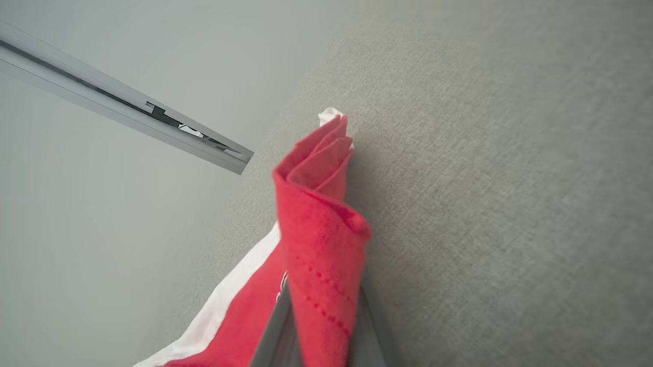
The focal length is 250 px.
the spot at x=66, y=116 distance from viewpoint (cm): 46
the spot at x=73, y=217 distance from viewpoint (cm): 54
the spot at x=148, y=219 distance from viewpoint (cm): 61
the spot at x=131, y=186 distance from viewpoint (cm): 56
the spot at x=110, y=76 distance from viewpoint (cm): 46
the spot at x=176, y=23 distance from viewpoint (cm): 45
